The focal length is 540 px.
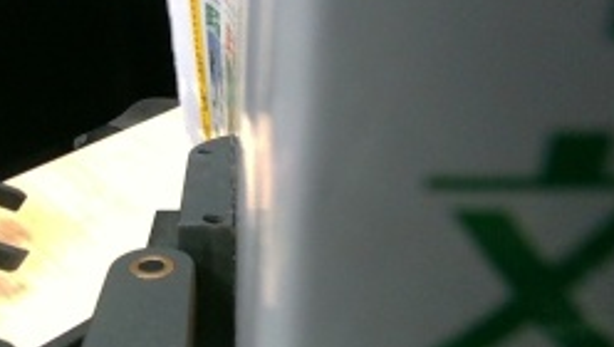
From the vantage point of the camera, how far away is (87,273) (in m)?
0.48

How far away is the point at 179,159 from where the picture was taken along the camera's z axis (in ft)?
2.17

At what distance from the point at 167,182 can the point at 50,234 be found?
14.3 centimetres

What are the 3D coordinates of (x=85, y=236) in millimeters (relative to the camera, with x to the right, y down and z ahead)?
(-227, 65, 530)

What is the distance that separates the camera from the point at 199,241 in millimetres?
90

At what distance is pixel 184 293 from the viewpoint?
0.08 metres

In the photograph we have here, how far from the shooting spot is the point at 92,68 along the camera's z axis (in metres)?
1.62

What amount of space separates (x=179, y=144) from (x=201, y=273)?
62.5 cm

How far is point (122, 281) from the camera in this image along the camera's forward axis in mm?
77

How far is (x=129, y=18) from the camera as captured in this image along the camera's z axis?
5.409ft

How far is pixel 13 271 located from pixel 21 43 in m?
1.18

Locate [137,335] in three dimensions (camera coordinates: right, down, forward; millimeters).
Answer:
(-22, 21, 67)

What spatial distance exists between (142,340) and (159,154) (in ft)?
2.07

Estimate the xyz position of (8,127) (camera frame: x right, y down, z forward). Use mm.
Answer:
(-877, -133, 1476)

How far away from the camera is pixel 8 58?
1.39 meters

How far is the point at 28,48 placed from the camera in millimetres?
1422

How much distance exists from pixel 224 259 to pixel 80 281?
43.8 centimetres

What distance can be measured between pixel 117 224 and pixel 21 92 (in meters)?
1.15
